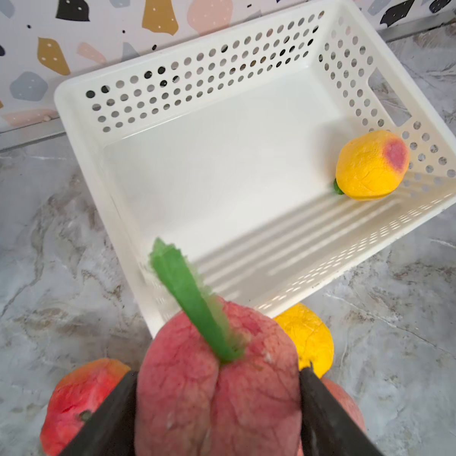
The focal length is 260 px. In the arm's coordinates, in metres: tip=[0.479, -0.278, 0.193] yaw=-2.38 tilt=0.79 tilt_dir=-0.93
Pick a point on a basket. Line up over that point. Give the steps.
Basket: at (215, 63)
Where the gripper would land: (221, 382)
Offset right in the image ≈ 0.007 m (measured parallel to the ground, though from here the point appears left of the landing spot)
Offset up in the image ≈ 0.271 m
Image right, in the arm's axes = (cos(yaw), sin(yaw)) = (cos(-2.38), sin(-2.38)) = (-0.724, -0.690)
Image up, in the arm's axes = (-sin(yaw), cos(yaw)) = (0.690, -0.724)
Move = offset right × image right + offset up × image up = 0.007 × (-0.724, -0.690) + 0.271 × (0.690, -0.724) = (0.182, -0.201) m
Target = tip + move = (0.479, -0.278) + (0.182, -0.201) = (0.661, -0.479) m
Distance to move = √(0.182² + (-0.201)²) = 0.271 m
Lined up to begin with (within 0.02 m)? 0.271 ≥ 0.02, so no
